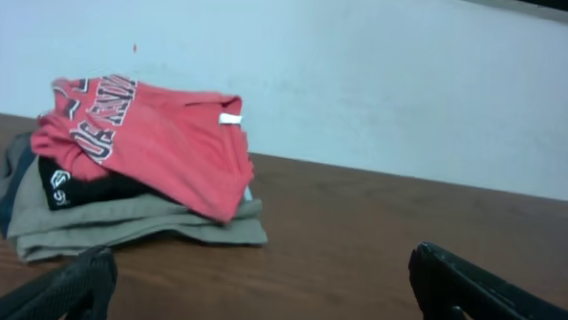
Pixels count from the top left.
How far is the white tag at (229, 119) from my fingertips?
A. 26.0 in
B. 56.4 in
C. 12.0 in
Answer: C
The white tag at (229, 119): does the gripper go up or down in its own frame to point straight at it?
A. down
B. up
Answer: A
